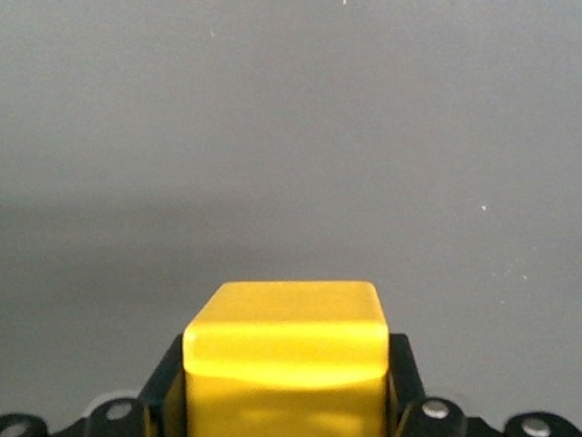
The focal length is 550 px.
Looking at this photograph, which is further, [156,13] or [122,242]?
[122,242]

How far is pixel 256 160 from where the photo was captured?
1.716 feet

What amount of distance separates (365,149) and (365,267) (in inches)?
4.74

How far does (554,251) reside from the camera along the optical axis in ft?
1.75

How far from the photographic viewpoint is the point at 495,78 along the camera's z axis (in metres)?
0.49

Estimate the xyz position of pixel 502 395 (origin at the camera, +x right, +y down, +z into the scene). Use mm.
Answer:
(226, 188, 586)

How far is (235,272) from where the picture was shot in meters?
0.56

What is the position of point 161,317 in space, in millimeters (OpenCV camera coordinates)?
(-133, 101, 579)

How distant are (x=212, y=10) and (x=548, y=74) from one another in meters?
0.31

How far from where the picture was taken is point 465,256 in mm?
541

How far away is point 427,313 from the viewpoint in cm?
56.2

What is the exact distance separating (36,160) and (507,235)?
466 mm

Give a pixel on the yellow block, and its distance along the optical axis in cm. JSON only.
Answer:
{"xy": [286, 378], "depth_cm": 13.5}

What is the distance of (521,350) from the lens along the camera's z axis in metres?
0.57

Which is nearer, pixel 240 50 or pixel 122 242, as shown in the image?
pixel 240 50

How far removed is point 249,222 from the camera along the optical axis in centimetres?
54.3

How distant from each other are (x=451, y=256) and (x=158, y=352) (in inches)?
12.55
